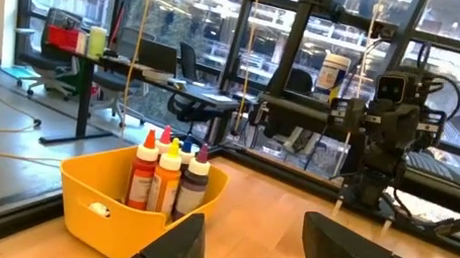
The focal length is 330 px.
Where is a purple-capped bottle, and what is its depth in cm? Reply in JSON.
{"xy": [197, 173], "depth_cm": 43.7}
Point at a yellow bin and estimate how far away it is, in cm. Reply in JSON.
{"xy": [118, 234], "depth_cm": 33.6}
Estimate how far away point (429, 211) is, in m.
0.859
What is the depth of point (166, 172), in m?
0.426
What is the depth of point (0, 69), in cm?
429.2
